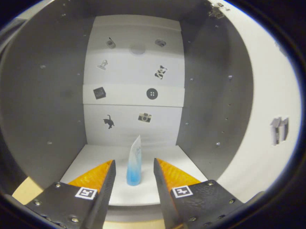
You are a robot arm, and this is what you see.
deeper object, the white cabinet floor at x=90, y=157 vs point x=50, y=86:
The white cabinet floor at x=90, y=157
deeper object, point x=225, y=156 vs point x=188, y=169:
Point x=188, y=169
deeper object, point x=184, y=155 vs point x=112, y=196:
Point x=184, y=155
